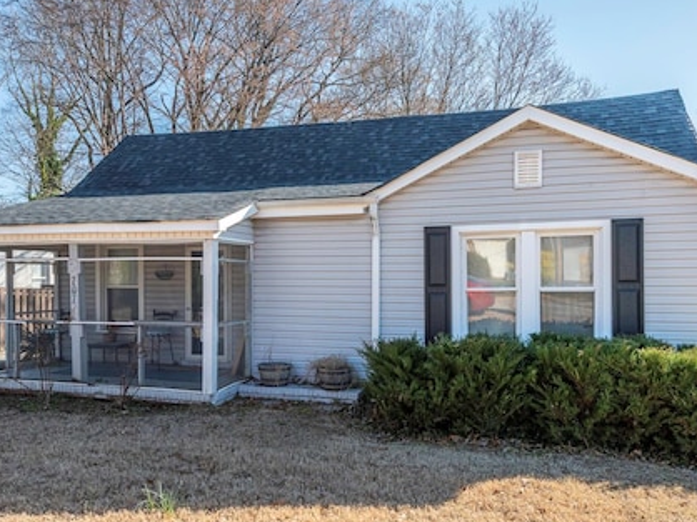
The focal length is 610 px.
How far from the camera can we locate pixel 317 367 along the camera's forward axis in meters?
8.73

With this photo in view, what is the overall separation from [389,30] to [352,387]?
1816cm

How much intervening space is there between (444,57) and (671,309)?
18.3 m

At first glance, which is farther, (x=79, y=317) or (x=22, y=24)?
(x=22, y=24)

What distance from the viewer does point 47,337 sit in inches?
405

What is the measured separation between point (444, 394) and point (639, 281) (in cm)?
290

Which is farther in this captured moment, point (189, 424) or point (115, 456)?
point (189, 424)

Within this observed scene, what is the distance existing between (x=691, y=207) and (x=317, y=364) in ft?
17.4

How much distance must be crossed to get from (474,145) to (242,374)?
4.88 m

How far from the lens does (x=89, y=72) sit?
22.8 meters

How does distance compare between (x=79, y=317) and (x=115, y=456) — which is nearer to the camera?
(x=115, y=456)

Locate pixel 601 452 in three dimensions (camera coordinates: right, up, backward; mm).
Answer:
(2574, -1953, -5992)

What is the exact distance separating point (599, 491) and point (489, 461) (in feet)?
3.63

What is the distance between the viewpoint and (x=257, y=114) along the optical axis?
73.9 ft

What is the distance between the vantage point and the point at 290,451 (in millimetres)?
6055

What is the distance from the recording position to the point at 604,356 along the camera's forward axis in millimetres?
6018

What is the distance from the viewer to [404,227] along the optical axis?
8527mm

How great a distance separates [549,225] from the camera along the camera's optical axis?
7.74m

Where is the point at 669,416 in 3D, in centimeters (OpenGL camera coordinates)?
(315, -152, -576)

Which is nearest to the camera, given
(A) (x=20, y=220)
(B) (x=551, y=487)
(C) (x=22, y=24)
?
(B) (x=551, y=487)

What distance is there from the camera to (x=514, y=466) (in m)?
5.57

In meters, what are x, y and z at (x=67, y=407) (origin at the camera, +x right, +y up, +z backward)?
(-3.78, -1.99, -8.17)

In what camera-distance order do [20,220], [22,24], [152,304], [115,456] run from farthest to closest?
[22,24]
[152,304]
[20,220]
[115,456]
